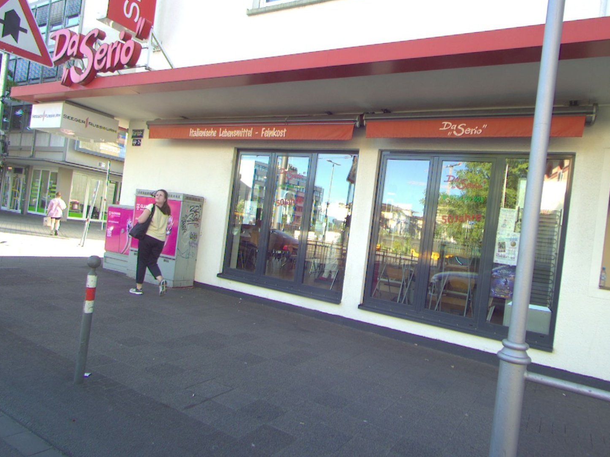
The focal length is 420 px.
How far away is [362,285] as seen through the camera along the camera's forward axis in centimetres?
637

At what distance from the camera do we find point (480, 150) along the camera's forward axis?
18.2 ft

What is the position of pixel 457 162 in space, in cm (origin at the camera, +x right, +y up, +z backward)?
(216, 90, -577)

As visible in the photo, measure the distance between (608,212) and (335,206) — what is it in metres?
13.6

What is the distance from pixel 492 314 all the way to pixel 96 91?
7.62 meters

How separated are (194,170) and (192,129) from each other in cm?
84

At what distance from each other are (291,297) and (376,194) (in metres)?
2.23

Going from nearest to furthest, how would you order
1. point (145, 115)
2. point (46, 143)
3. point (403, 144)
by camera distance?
1. point (403, 144)
2. point (145, 115)
3. point (46, 143)

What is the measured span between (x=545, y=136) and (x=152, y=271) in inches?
255

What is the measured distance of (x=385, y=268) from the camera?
6910 millimetres

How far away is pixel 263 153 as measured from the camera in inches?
306

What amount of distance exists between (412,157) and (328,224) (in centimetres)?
1207

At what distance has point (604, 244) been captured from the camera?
15.3 ft

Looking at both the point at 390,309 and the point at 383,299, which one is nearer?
the point at 390,309

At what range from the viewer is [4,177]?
97.8 feet

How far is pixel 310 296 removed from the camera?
6.81m

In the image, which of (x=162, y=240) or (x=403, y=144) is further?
(x=162, y=240)

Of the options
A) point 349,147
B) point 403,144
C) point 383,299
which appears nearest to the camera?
point 403,144

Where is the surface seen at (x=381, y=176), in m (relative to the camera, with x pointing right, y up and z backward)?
(1.18, 0.77, -6.36)

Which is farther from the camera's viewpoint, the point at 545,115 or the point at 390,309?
the point at 390,309

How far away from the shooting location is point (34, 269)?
8.55 m

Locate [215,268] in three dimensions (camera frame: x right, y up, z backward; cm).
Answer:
(-169, -74, -814)

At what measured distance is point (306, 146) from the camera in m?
7.13
